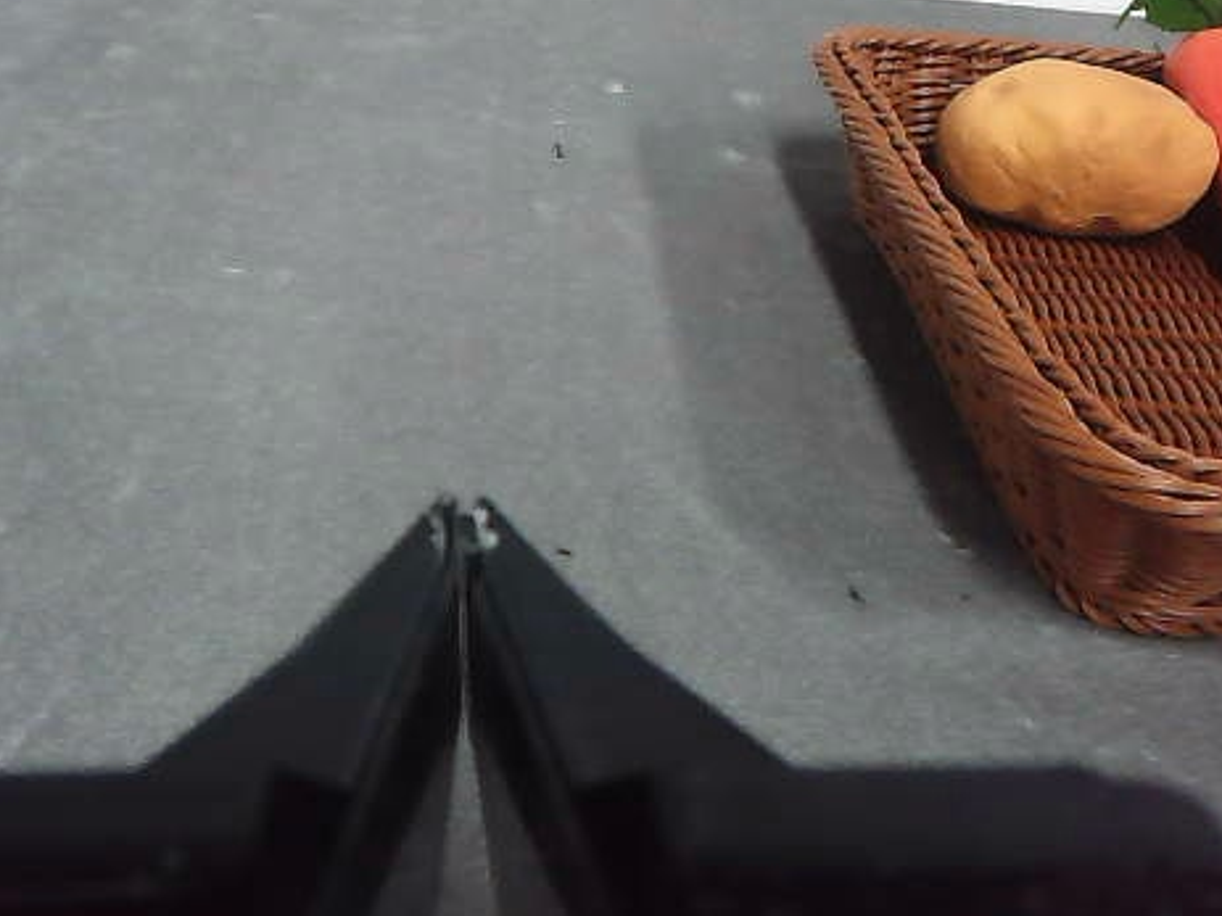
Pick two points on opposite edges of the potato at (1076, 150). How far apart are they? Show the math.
True size ~ 6.0 cm
Opposite edges: (1061, 230), (1093, 67)
Size in the image = sqrt((1093 - 1061)**2 + (230 - 67)**2) = 166 px
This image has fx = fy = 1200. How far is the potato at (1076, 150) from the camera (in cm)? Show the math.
Depth = focal length * true size / size in the image = 1200 * 6.0 / 166 = 43.4 cm
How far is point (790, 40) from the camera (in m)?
0.649
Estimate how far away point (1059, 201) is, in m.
0.426
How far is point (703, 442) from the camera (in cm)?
34.4
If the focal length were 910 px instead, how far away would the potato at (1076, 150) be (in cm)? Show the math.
Depth = focal length * true size / size in the image = 910 * 6.0 / 166 = 32.9 cm
